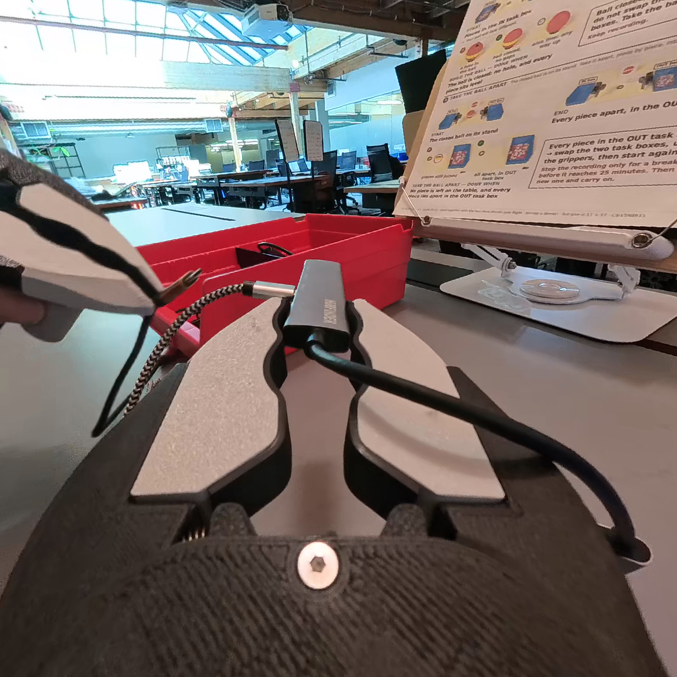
Looking through the camera, the printed instruction sheet @ (x=596, y=69) is about 30.9 centimeters away.
In this image, the depth of the grey hub @ (x=318, y=296) is roughly 13.5 centimeters.
The segment joining the white stand @ (x=565, y=305) and the printed instruction sheet @ (x=596, y=69) has a length of 22.7 centimeters.
Seen from the camera, the red bin @ (x=351, y=265) lies at a depth of 36.5 centimeters.
